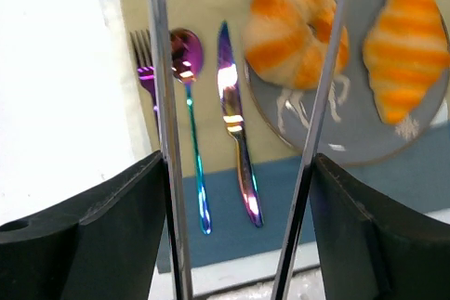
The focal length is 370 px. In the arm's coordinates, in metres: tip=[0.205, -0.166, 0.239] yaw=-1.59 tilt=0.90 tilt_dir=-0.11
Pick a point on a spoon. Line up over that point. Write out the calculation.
Spoon: at (186, 51)
Going straight down, the gripper lands at: (224, 135)
Error right in the picture ~ -0.038 m
Error up in the picture ~ 0.081 m
Picture right, in the arm's axes = (cos(yaw), sin(yaw)) = (cos(-1.59), sin(-1.59)) = (-0.019, -1.000)
Picture up, in the arm's axes = (-sin(yaw), cos(yaw)) = (1.000, -0.019)
Move = error right * picture right + error up * picture up = -0.038 * (-0.019, -1.000) + 0.081 * (1.000, -0.019) = (0.082, 0.036) m
Goal = tip + move = (0.205, -0.166) + (0.082, 0.036) = (0.287, -0.130) m
Length of the move = sqrt(0.082**2 + 0.036**2) = 0.090 m
Lined up before moving (within 0.02 m)? 0.090 >= 0.02, so no
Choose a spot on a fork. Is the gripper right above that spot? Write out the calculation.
Fork: at (140, 37)
Going straight down, the gripper lands at: (224, 135)
Error right in the picture ~ -0.084 m
Error up in the picture ~ 0.097 m
Picture right, in the arm's axes = (cos(yaw), sin(yaw)) = (cos(-1.59), sin(-1.59)) = (-0.019, -1.000)
Picture up, in the arm's axes = (-sin(yaw), cos(yaw)) = (1.000, -0.019)
Move = error right * picture right + error up * picture up = -0.084 * (-0.019, -1.000) + 0.097 * (1.000, -0.019) = (0.099, 0.082) m
Goal = tip + move = (0.205, -0.166) + (0.099, 0.082) = (0.304, -0.084) m
Length of the move = sqrt(0.099**2 + 0.082**2) = 0.129 m
Lined up (within 0.02 m)? 0.129 >= 0.02, so no
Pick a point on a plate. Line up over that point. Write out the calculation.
Plate: at (355, 138)
Going straight down, the gripper lands at: (224, 135)
Error right in the picture ~ 0.134 m
Error up in the picture ~ -0.002 m
Picture right, in the arm's axes = (cos(yaw), sin(yaw)) = (cos(-1.59), sin(-1.59)) = (-0.019, -1.000)
Picture up, in the arm's axes = (-sin(yaw), cos(yaw)) = (1.000, -0.019)
Move = error right * picture right + error up * picture up = 0.134 * (-0.019, -1.000) + (-0.002) * (1.000, -0.019) = (-0.005, -0.134) m
Goal = tip + move = (0.205, -0.166) + (-0.005, -0.134) = (0.200, -0.300) m
Length of the move = sqrt((-0.005)**2 + (-0.134)**2) = 0.134 m
Lined up before moving (within 0.02 m)? 0.134 >= 0.02, so no
